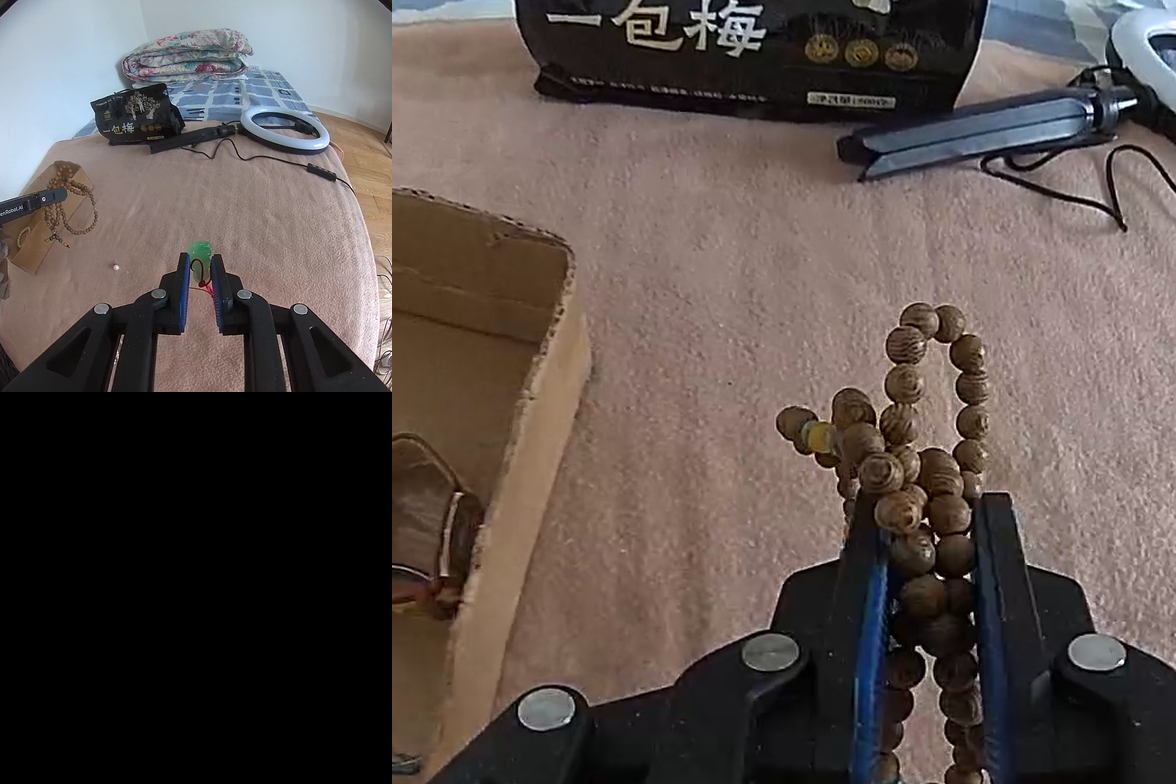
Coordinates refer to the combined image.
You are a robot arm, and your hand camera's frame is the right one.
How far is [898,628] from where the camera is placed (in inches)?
4.22

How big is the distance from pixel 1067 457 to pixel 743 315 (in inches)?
5.61

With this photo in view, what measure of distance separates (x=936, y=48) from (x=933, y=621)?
0.998 feet

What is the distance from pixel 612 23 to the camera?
1.051 feet

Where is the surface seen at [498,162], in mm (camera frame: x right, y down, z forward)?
(-148, -110, 333)

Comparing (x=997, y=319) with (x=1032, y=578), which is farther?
(x=997, y=319)

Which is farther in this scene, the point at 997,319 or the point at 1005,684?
the point at 997,319

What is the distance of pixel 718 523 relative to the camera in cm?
24.6

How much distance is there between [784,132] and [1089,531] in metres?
0.248

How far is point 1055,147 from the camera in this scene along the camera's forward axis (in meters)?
0.374

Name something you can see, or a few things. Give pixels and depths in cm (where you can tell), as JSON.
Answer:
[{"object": "wooden bead necklace", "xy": [915, 435]}, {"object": "leather watch", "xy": [396, 529], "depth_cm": 22.5}, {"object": "cardboard box", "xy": [538, 387], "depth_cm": 19.6}]

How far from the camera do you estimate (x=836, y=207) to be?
0.338 metres

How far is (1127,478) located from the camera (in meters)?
0.268

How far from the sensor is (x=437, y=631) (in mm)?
209

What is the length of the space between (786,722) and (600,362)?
21.8 centimetres

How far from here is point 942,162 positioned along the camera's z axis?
35.5cm

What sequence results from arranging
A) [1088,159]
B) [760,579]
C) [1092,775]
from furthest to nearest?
[1088,159]
[760,579]
[1092,775]

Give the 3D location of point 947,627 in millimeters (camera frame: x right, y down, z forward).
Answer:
(23, 35, 103)
